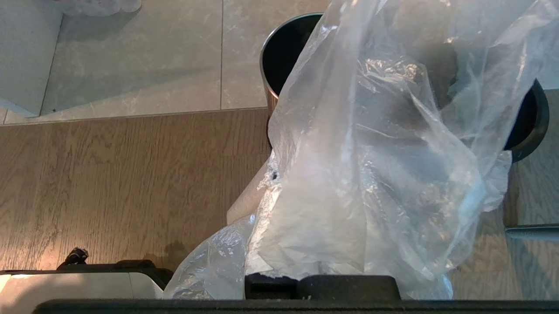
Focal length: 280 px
Comparing the point at (527, 204) with the point at (120, 61), the nearer to the camera is the point at (527, 204).
Looking through the camera, the point at (128, 18) is about eighty-nine centimetres away.
The picture puts the point at (39, 49) at a depth of eighty centimetres.
Looking through the camera, the point at (86, 90) is about eighty-one centimetres away.
